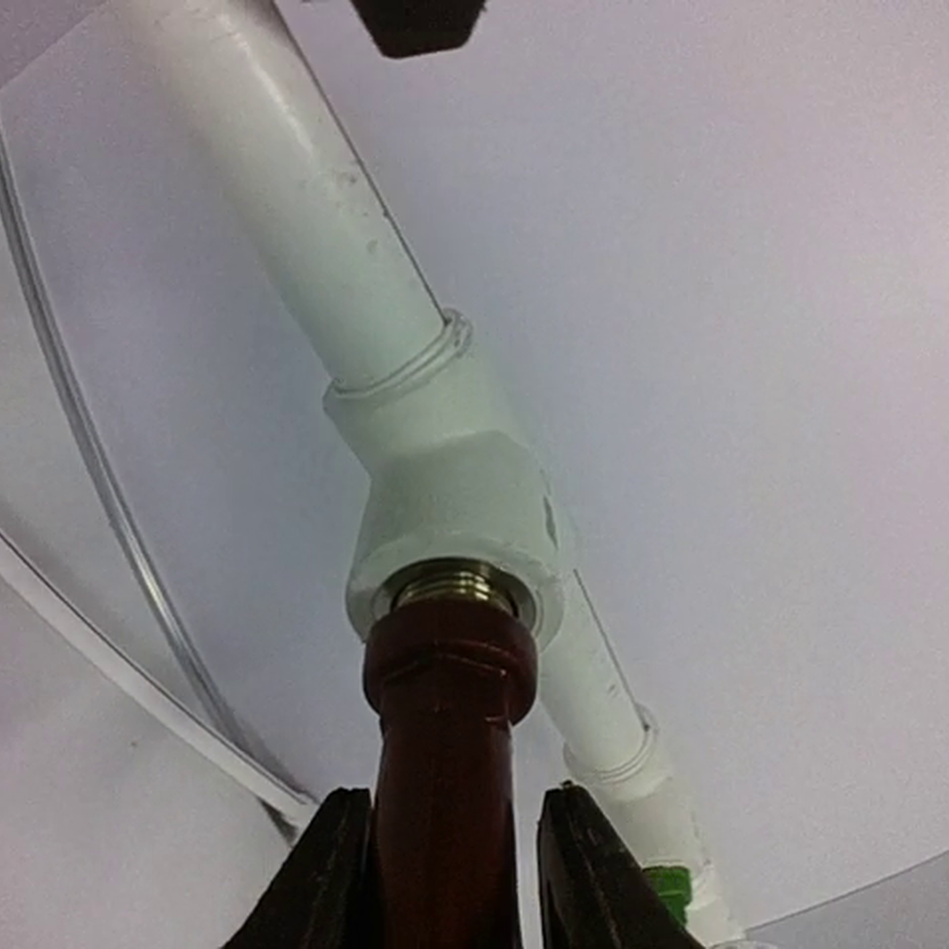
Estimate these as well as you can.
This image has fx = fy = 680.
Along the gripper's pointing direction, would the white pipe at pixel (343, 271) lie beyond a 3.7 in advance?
No.
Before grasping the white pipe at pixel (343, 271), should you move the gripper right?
No.
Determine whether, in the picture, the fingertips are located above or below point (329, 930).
Above.
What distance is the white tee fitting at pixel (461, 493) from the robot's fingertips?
2 in.
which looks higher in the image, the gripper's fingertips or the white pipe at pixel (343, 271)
The white pipe at pixel (343, 271).
